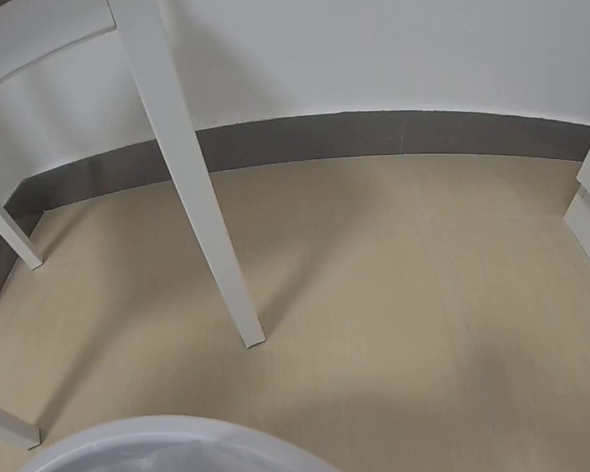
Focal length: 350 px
Report the depth value at point <47, 268>. Use centimeters. Roughly is fine.
Answer: 59 centimetres.
What distance separates point <35, 267> from point <493, 219>? Use centimeters. Roughly is fine.
Answer: 84 centimetres.
Please determine how far apart point <47, 268> and point <160, 257> are. Use centimeters. Roughly is fine.
Answer: 25 centimetres.
Checking: how far is point <185, 143> from point <306, 295>? Use centimeters. Roughly is fine.
Answer: 28 centimetres.
i need the depth for point <185, 143>
Use centimeters. Roughly is fine.
Answer: 24 centimetres.
Check whether the distance from the camera to point <306, 295> exceeds 20 centimetres.
Answer: Yes.
